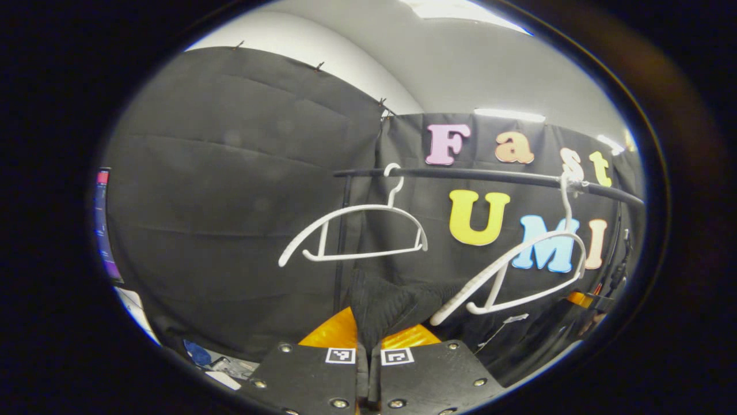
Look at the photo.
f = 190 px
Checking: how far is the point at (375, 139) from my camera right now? approximately 1227 millimetres
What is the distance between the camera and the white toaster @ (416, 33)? I don't see a white toaster.
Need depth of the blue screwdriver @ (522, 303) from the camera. I can't see the blue screwdriver here.
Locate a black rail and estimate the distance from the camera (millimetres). (489, 174), 231 millimetres
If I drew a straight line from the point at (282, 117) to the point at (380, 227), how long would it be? approximately 867 millimetres
